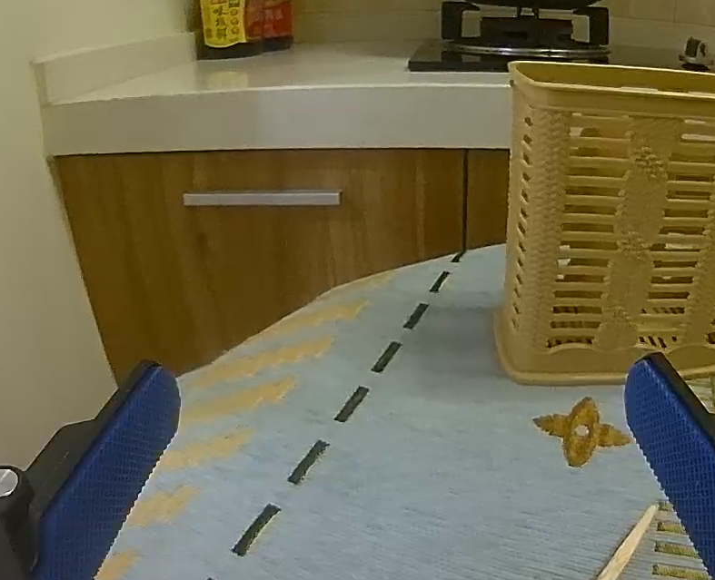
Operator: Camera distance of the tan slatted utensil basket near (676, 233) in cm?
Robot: 21.6
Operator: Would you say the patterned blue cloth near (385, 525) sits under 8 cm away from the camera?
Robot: Nope.
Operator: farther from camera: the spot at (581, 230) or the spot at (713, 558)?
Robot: spot at (581, 230)
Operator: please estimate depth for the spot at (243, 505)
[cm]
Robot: 21.2
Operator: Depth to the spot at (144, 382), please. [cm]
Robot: 10.2
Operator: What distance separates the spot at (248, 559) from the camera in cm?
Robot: 18.8
